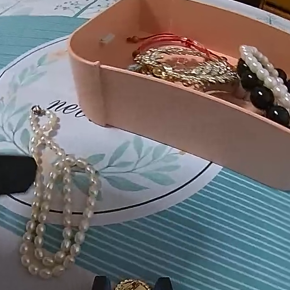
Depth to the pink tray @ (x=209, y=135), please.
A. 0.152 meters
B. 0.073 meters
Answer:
A.
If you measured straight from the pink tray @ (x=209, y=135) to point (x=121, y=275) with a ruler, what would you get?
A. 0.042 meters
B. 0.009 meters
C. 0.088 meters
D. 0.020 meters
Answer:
C.
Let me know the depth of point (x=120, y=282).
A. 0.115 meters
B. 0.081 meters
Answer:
A.
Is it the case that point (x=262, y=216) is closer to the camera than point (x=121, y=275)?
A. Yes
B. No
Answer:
B.
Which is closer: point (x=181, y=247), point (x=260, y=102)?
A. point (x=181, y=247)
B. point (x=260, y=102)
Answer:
A.
